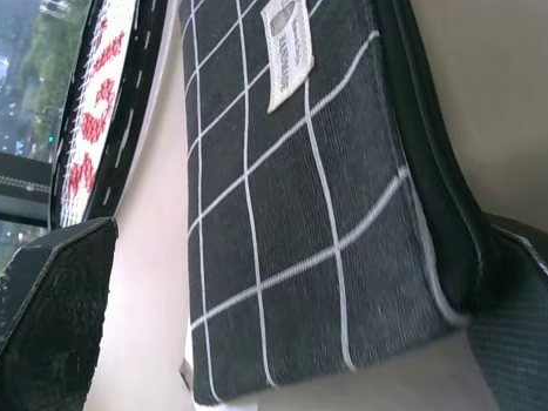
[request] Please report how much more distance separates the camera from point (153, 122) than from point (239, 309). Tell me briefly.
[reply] Something like 0.185 m.
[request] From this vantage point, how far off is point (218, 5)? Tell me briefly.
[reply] Maybe 0.219 m.
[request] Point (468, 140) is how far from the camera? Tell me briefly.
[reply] Depth: 0.097 m.
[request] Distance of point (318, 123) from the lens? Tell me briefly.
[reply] Estimated at 0.125 m.
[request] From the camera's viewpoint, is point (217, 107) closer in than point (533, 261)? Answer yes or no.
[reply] no
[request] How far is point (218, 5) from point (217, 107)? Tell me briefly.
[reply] Looks like 0.058 m.
